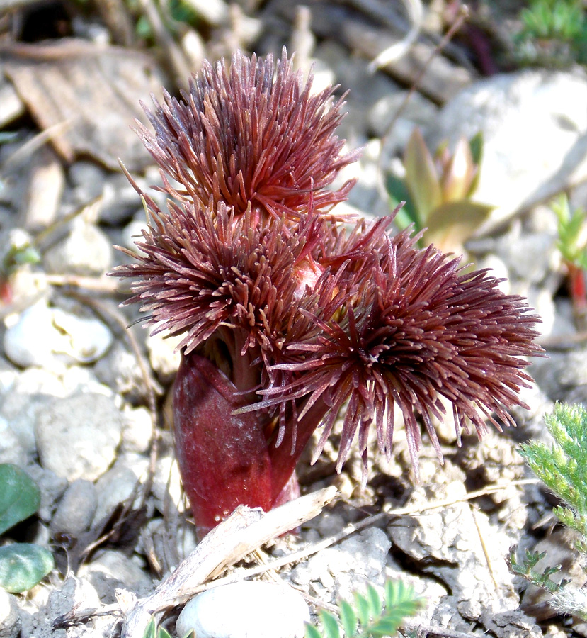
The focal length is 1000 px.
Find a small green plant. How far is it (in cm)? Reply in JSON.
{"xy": [440, 192], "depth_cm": 20.3}
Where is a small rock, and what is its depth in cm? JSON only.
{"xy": [78, 435], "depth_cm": 16.6}
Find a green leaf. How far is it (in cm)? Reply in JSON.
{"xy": [399, 197], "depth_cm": 20.8}
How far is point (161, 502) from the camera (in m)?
0.164
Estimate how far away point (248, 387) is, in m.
0.147
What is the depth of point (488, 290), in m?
0.137
